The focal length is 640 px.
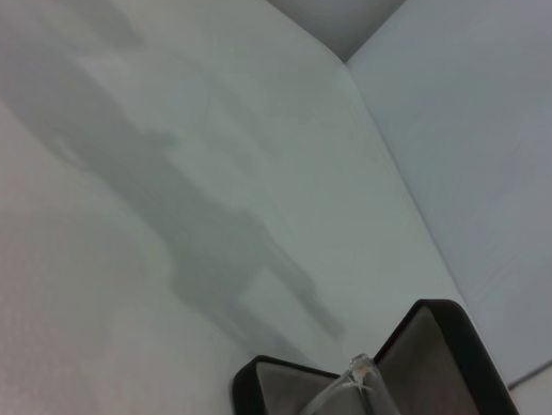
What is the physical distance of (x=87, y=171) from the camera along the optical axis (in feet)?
0.946

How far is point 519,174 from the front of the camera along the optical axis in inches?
20.08

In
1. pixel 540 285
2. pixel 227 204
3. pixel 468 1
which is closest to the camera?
pixel 227 204

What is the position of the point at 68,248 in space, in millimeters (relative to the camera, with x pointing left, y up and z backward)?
(80, -16, -250)

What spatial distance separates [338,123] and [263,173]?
0.182 metres

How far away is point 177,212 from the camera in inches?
12.48

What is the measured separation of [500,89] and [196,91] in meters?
0.272

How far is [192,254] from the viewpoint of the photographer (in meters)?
0.304

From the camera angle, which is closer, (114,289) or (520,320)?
(114,289)

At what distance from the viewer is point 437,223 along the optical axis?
556 millimetres

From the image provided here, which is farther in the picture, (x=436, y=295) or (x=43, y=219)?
(x=436, y=295)

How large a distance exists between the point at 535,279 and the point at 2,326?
0.385 m

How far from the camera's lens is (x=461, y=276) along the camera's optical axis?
1.716 feet

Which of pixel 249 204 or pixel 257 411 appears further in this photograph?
pixel 249 204

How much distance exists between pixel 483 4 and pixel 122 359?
1.613 feet

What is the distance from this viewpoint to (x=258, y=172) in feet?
1.334

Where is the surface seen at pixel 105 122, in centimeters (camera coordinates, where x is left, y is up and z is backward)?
(8.5, 4.2, -32.4)

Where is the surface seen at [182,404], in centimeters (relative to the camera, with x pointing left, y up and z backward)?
(3.5, -7.4, -24.2)

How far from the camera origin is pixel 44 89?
307 mm

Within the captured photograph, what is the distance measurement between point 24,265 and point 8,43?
0.134 metres

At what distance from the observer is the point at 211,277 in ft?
0.999

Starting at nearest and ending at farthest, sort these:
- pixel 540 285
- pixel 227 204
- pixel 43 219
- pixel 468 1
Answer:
pixel 43 219, pixel 227 204, pixel 540 285, pixel 468 1

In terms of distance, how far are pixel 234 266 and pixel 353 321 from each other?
93mm
